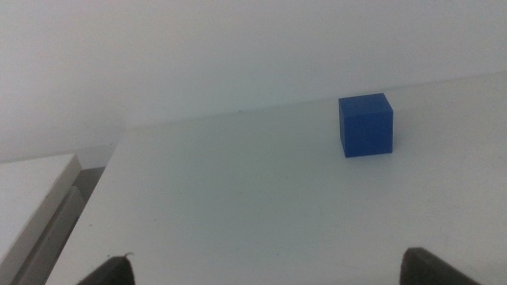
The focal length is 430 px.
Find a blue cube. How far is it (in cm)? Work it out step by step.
Pixel: (365, 110)
Edge pixels: (363, 96), (369, 155)
Size in pixels = sqrt((369 - 363)^2 + (155 - 96)^2) = 59 px
Real size ≈ 6.5 cm
Distance from the camera = focal length * real size / size in pixels = 430 * 6.5 / 59 = 47.4 cm
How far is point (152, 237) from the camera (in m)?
0.415
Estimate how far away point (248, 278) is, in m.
0.351
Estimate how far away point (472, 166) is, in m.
0.428
